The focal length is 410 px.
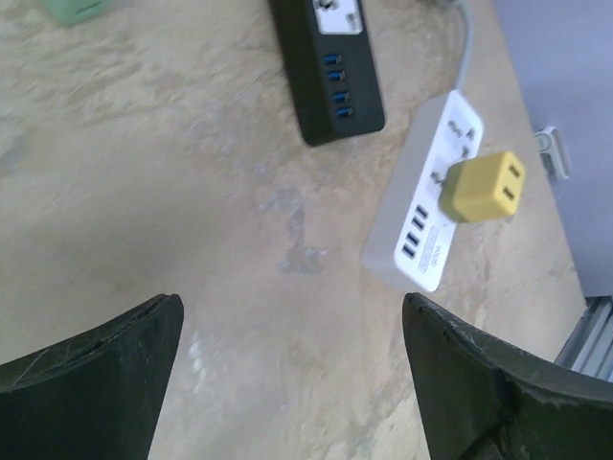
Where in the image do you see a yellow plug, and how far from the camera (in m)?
(484,187), 0.263 m

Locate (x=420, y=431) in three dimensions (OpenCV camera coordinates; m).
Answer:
(0.085, 0.150, 0.301)

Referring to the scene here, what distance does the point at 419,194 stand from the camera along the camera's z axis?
0.919ft

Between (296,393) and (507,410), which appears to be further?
(296,393)

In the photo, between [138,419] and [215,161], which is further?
[215,161]

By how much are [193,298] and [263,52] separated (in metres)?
0.15

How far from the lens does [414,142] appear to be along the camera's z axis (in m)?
0.31

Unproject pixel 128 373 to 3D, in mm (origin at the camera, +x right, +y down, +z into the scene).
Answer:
(-45, 36, 104)

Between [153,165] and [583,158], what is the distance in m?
0.48

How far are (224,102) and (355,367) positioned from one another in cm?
18.5

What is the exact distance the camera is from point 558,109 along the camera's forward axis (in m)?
0.47

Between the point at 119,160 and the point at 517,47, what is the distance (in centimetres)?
46.3

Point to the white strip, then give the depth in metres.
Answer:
(417, 235), 0.274 metres

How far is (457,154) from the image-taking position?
12.21 inches

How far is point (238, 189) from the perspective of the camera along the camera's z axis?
234 millimetres

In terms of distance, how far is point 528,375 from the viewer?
2.97 inches

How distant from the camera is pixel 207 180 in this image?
22.4cm

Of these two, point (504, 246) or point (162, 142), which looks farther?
point (504, 246)

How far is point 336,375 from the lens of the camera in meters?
0.26
